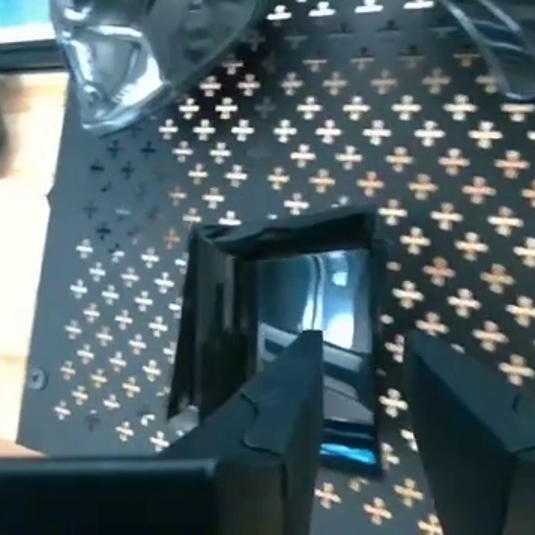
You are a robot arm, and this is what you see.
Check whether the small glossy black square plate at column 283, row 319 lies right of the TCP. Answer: no
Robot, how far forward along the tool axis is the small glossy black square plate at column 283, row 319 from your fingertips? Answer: 0.035 m
